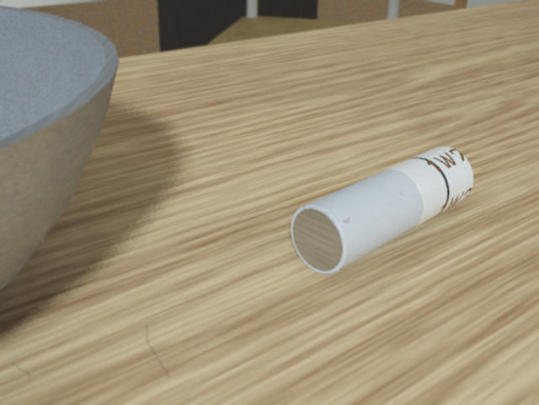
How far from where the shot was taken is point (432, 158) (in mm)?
216

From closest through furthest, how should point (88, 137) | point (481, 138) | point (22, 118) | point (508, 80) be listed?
point (88, 137) → point (22, 118) → point (481, 138) → point (508, 80)

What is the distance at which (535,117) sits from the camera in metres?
0.325

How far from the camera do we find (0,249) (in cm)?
11.3

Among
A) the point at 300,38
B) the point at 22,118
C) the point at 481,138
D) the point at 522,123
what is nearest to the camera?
the point at 22,118

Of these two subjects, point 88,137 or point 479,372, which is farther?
point 479,372

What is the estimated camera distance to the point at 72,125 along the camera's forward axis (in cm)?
11.6

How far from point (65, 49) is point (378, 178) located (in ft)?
0.329

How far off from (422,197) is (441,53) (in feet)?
0.906

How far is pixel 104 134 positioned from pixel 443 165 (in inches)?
5.97

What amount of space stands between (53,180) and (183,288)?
7.0 centimetres

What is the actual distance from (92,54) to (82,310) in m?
0.067

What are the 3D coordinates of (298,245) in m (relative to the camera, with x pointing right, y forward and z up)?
(0.009, 0.192, -0.013)

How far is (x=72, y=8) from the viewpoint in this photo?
442.7 centimetres

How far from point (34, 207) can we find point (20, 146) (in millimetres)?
18

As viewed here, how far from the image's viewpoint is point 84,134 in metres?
0.126

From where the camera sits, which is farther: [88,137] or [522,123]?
[522,123]

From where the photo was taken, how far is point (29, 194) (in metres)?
0.111

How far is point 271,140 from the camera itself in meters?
0.287

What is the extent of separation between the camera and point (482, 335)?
0.165m

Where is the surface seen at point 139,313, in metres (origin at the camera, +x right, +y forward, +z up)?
(-0.034, 0.169, -0.029)

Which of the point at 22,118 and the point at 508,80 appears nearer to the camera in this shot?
the point at 22,118

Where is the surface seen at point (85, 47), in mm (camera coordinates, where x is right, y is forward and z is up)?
(-50, 175, 42)
